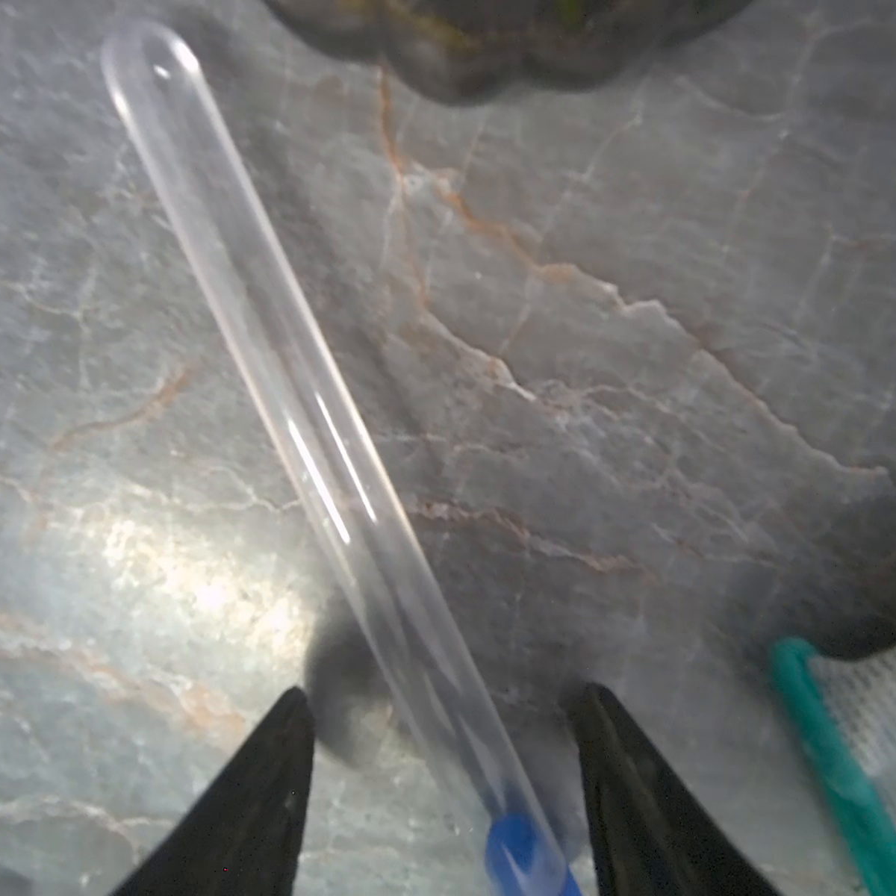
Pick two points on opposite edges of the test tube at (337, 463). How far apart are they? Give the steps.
Physical span ≈ 1.6 cm
Edges: (294, 483), (373, 447)
Span in pixels = √((373 - 294)² + (483 - 447)²) = 87 px
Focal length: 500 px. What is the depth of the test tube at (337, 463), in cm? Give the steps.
Distance from the camera = focal length · physical span / span in pixels = 500 · 1.6 / 87 = 9.2 cm
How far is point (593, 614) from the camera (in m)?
0.094
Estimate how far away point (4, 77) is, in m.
0.085
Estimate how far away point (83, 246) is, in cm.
8.8
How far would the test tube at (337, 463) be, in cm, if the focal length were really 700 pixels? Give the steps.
Distance from the camera = focal length · physical span / span in pixels = 700 · 1.6 / 87 = 12.9 cm
